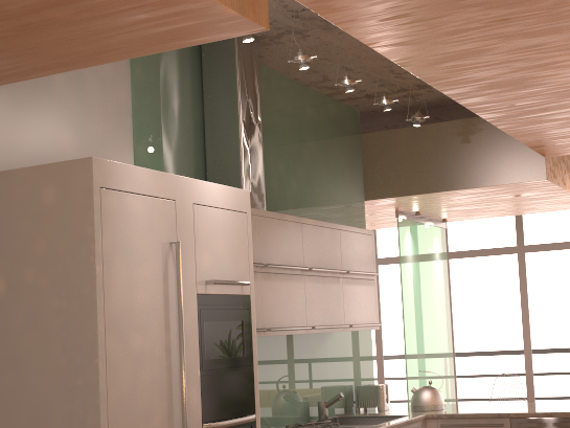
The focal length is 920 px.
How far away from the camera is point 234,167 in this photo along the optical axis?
5576 mm

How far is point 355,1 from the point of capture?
3578 mm

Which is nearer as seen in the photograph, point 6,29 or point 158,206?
point 6,29

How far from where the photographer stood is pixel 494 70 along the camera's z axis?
181 inches

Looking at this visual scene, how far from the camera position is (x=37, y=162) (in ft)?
14.8

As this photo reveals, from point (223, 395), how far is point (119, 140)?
5.06ft

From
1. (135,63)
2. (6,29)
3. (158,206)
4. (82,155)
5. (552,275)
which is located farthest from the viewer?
(552,275)

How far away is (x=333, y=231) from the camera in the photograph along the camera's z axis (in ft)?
20.8

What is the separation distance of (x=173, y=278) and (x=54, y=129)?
3.51ft

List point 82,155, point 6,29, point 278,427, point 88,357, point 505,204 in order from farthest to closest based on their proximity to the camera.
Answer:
point 505,204, point 278,427, point 82,155, point 88,357, point 6,29

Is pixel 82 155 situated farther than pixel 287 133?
No

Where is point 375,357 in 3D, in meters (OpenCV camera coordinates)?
(1.23, 1.94, 12.35)

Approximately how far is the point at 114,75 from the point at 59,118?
531mm

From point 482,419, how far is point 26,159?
3.66 meters

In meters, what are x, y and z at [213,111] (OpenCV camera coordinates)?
(-0.42, -0.62, 5.68)

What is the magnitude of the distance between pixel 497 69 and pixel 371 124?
3.86m

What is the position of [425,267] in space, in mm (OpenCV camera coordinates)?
(1381, 525, 9013)

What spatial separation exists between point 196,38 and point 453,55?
143cm

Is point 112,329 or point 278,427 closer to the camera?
point 112,329

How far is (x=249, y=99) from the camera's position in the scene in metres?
5.71

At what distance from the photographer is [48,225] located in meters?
3.84

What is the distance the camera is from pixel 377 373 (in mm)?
12323

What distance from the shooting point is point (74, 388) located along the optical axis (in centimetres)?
370
